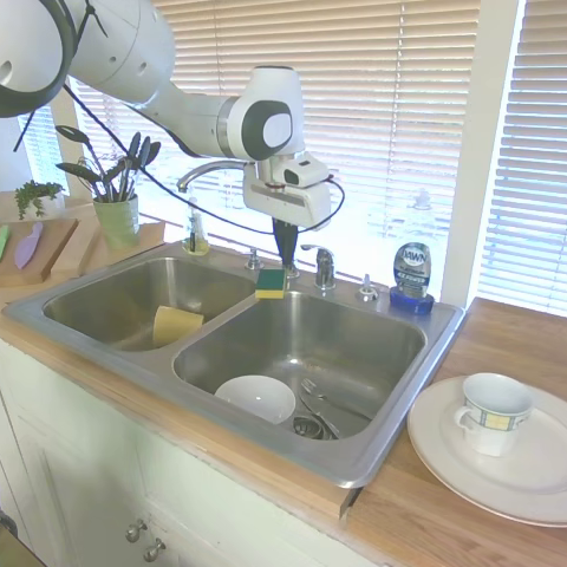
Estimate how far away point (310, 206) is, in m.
0.75
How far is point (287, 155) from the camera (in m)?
0.75
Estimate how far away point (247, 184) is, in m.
0.87
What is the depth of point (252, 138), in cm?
65.5
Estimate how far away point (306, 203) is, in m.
0.76
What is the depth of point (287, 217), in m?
0.82
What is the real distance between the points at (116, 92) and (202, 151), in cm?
23.2
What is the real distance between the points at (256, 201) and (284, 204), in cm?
8.0
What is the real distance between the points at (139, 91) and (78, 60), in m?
0.07
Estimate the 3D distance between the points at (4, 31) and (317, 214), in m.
0.52
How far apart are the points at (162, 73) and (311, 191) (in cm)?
32.0
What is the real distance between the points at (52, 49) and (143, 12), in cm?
16.0
